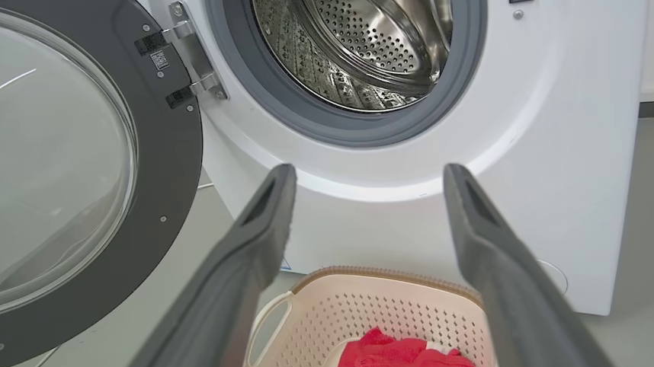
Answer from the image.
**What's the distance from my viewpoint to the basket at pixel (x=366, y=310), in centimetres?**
roughly 60.9 cm

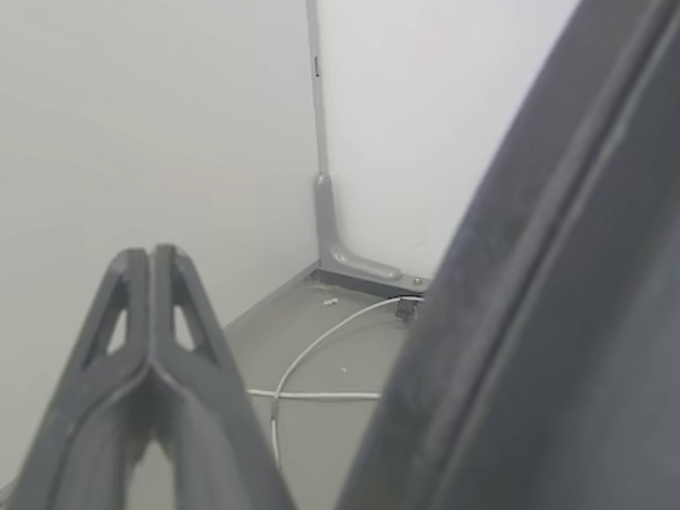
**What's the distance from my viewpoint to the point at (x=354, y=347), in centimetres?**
roughly 128.9 cm

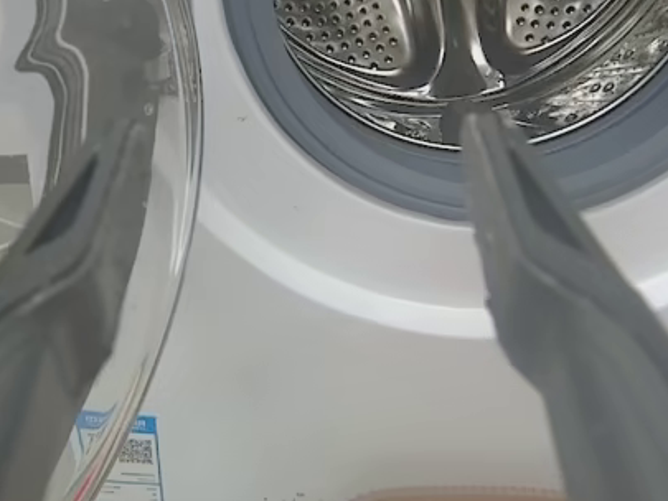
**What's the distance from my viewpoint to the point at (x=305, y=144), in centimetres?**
roughly 53.0 cm

